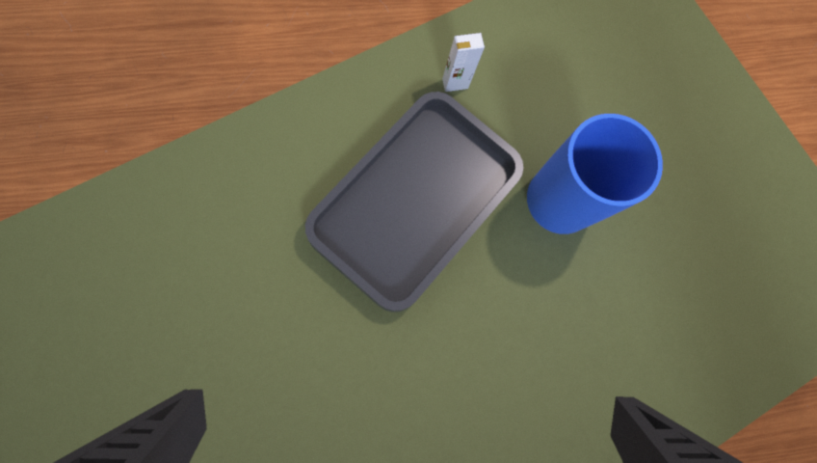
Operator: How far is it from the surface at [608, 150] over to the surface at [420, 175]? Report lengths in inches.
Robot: Approx. 4 inches.
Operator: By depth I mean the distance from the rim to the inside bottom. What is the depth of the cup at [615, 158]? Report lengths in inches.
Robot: Approx. 3 inches.
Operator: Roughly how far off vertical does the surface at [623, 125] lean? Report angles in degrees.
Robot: Approx. 1 deg.
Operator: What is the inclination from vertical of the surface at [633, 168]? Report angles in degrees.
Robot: Approx. 1 deg.
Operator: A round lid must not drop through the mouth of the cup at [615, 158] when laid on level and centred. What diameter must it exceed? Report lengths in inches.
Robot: Approx. 2 inches.
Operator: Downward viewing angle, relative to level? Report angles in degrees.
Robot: Approx. 77 deg.
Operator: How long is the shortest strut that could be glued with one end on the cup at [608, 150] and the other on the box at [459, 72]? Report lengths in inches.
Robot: Approx. 3 inches.
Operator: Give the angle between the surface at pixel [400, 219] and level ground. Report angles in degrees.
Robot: Approx. 0 deg.
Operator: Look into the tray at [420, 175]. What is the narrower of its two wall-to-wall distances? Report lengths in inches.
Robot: Approx. 3 inches.
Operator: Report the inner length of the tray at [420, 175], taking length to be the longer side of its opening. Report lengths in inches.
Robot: Approx. 5 inches.
